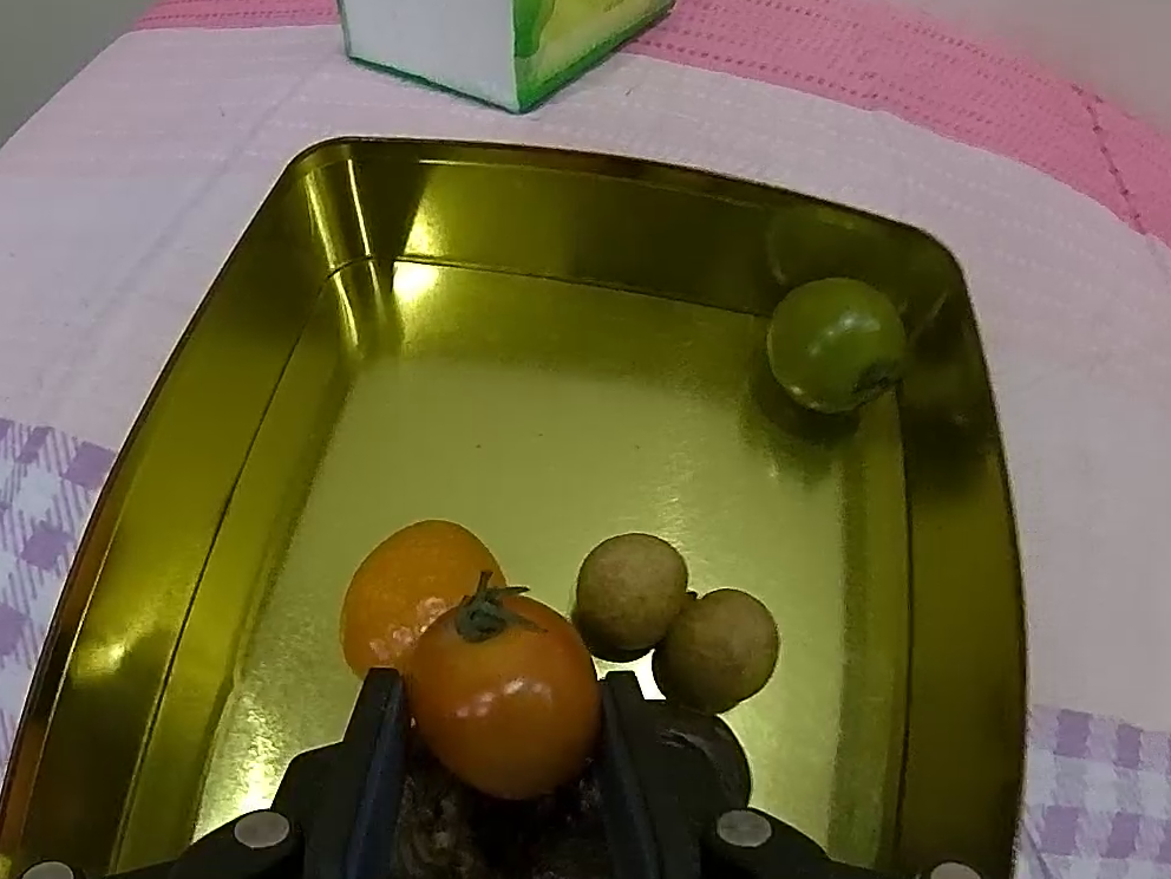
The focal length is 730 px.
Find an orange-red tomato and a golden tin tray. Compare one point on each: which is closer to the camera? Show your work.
Orange-red tomato: at (502, 681), depth: about 10.0 cm
Golden tin tray: at (502, 339), depth: about 19.5 cm
Compare the depths: 10.0 < 19.5
Answer: orange-red tomato
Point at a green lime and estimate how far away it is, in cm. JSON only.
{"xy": [836, 333], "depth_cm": 16.0}
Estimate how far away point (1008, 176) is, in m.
0.237
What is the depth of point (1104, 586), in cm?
15.7
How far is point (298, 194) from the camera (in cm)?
17.0
